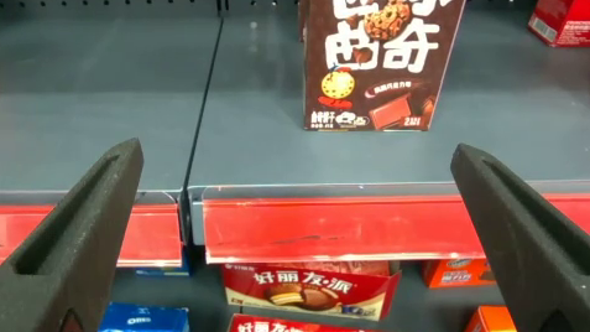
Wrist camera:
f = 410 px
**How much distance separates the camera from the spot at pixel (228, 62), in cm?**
About 38.4 cm.

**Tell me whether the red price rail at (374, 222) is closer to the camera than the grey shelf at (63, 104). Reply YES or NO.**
YES.

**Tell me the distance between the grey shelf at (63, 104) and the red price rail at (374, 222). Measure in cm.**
About 26.3 cm.

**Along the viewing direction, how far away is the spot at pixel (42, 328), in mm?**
About 65 mm.

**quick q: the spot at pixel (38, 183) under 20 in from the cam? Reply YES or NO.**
YES.

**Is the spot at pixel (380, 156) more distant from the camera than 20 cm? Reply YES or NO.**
YES.

